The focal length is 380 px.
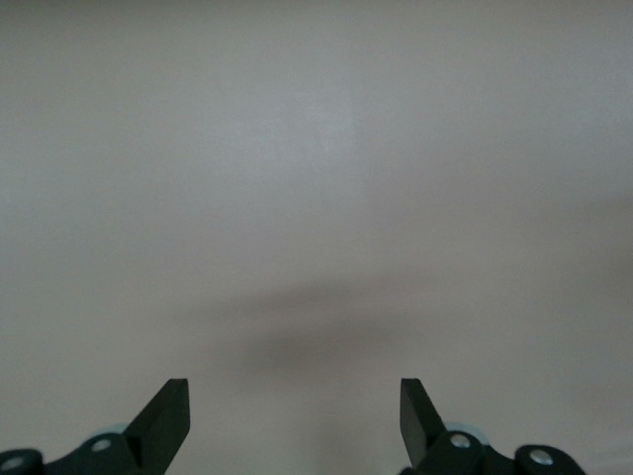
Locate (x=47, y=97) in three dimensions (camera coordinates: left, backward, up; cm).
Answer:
(39.6, -55.4, 21.0)

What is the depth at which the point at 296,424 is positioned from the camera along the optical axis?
0.632 m

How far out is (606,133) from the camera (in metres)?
0.595

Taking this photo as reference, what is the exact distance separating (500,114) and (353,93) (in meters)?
0.230

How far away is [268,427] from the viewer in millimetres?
630

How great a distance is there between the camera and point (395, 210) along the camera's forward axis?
1.956 ft

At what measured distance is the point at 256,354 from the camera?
0.615 metres

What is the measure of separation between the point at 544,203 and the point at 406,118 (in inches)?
10.25

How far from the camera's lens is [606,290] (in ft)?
2.057

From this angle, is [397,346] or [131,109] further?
[397,346]

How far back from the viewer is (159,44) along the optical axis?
21.70 inches

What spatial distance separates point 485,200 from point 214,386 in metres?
0.525

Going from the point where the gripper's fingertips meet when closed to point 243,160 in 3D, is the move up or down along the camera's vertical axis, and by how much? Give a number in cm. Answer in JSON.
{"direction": "up", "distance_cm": 18.4}

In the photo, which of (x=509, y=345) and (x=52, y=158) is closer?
(x=52, y=158)

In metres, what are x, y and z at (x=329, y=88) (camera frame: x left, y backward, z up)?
(-0.015, -0.569, 0.228)

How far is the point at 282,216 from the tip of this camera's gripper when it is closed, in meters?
0.440

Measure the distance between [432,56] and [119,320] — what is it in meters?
0.629

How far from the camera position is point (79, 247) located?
58.2 cm

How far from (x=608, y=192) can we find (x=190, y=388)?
74.1 cm

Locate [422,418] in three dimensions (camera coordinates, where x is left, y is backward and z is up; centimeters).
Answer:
(-3.2, -11.9, -5.5)

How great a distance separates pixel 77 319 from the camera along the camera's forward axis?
595 mm

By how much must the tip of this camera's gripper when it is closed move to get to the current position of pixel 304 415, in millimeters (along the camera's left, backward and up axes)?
(15, -466, -224)

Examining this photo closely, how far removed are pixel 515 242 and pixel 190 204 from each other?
51.5cm

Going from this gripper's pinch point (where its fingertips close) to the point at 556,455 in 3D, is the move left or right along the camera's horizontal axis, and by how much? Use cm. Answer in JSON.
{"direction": "right", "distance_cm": 7.0}

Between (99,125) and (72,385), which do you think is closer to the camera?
(99,125)
